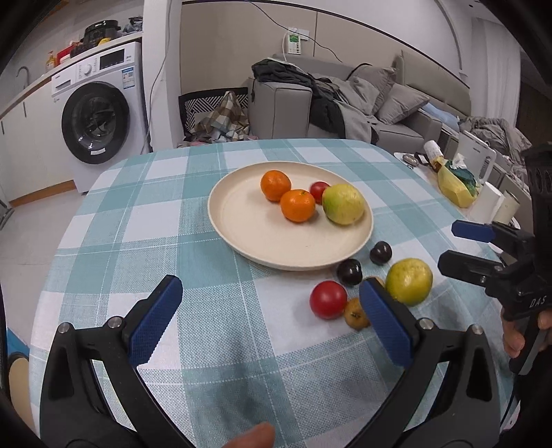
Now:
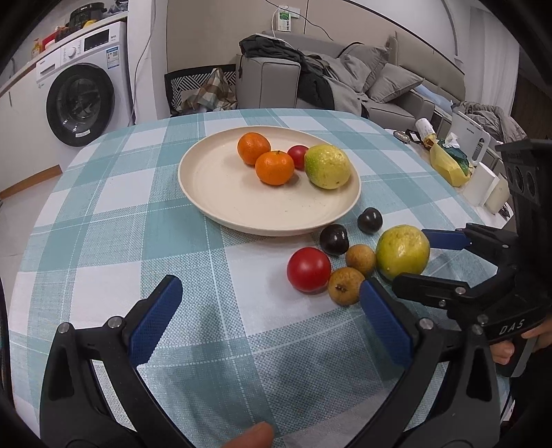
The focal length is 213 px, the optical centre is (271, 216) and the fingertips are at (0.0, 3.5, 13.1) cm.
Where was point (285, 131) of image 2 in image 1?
[303, 167]
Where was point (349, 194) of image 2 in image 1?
[363, 228]
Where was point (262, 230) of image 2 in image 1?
[287, 265]
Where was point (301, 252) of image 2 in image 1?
[322, 284]
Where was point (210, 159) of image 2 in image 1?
[235, 194]
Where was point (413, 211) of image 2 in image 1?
[421, 241]
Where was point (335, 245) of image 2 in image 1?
[350, 277]
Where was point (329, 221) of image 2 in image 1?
[346, 256]
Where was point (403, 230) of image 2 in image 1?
[409, 263]
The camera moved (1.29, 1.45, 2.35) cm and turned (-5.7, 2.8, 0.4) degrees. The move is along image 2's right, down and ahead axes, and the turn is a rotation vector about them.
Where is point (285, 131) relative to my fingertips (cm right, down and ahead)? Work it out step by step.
Match in image 1: (303, 167)
Lens distortion: too large to triangulate
Depth by eye: about 28.5 cm
Right of the camera: about 2.0 cm
Down from the camera: about -12.0 cm
Offset = (right, down, depth) - fingertips = (2.0, -12.0, 28.5) - (0.0, 3.5, 13.1) = (2.0, -15.5, 15.4) cm
Between the fingers? no
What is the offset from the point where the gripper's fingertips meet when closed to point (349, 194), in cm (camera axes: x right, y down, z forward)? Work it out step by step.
Match in image 1: (363, 228)
Lens distortion: too large to triangulate
Depth by eye: about 21.6 cm
Right of the camera: about 8.4 cm
Down from the camera: about -2.3 cm
Offset = (right, down, depth) - fingertips = (8.4, -2.3, 21.6) - (0.0, 3.5, 13.1) = (8.4, -5.8, 8.5) cm
Between the fingers? no
